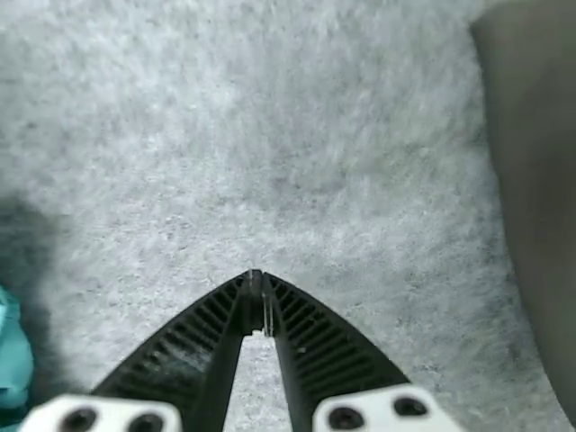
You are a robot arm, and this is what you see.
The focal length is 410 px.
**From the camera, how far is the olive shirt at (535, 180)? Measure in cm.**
It's about 13.6 cm away.

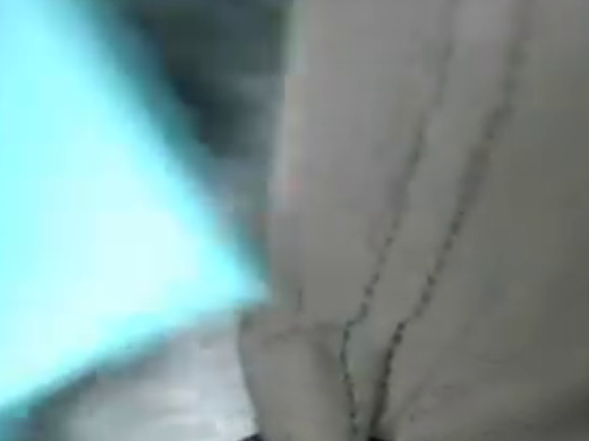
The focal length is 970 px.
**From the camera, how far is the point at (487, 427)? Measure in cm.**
It's about 12.9 cm away.

